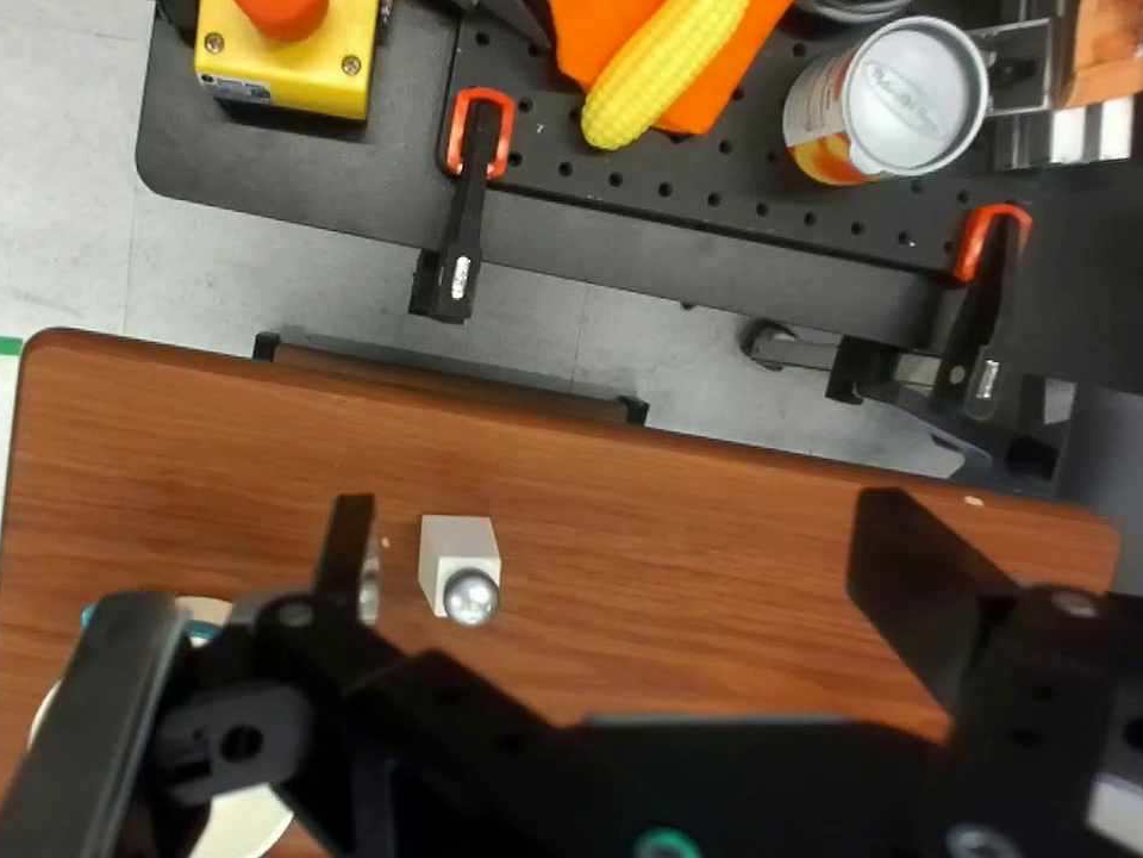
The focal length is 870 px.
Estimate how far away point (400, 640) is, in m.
0.46
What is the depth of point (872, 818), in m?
0.08
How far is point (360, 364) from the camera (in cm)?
110.0
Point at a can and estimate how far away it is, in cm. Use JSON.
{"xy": [886, 103], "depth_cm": 37.5}
